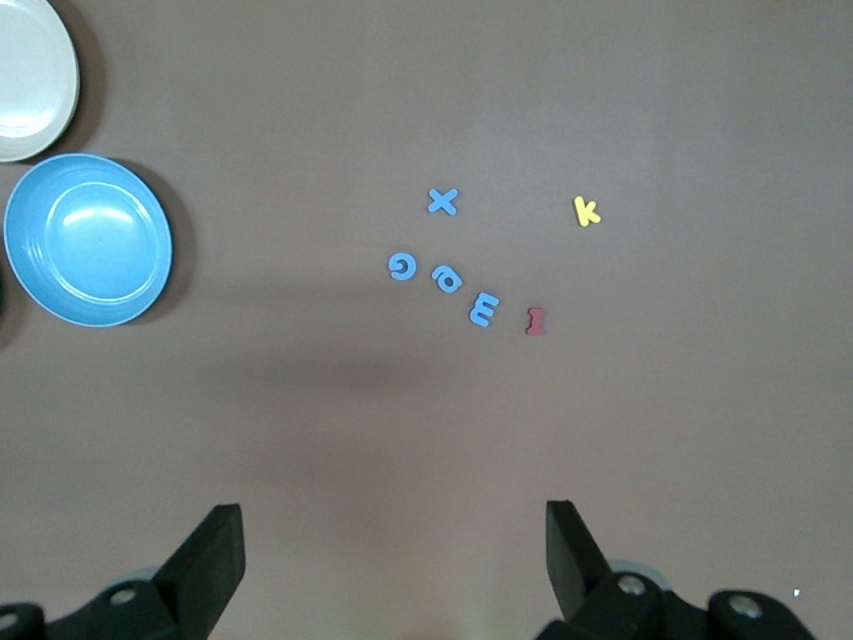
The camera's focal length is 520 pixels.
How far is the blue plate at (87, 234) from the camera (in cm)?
59.9
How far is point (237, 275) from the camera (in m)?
0.611
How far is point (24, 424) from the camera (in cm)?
66.3
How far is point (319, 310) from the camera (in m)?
0.614
